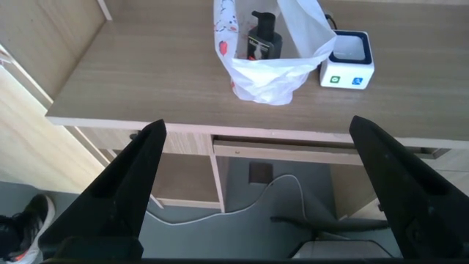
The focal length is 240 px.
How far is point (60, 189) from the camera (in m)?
1.13
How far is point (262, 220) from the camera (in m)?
1.01
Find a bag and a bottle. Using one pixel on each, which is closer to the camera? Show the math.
Bag: at (266, 79), depth ~ 38.9 cm
Bottle: at (264, 39), depth ~ 43.1 cm
Comparison: 38.9 < 43.1
Answer: bag
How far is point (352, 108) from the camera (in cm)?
47.8
